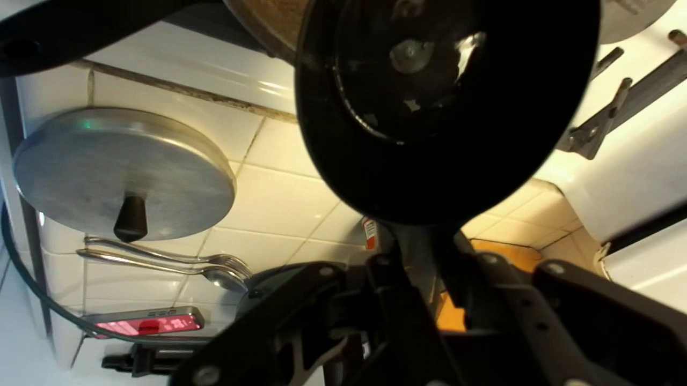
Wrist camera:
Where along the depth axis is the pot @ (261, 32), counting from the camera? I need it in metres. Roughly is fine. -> 0.16 metres from the camera.
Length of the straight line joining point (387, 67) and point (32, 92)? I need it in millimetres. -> roughly 241 millimetres
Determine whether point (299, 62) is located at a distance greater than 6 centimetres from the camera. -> yes
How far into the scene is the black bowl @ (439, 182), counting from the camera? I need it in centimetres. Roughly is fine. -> 15 centimetres.
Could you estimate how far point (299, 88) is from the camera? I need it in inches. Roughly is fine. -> I'd estimate 4 inches.
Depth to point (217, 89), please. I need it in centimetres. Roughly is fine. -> About 28 centimetres from the camera.
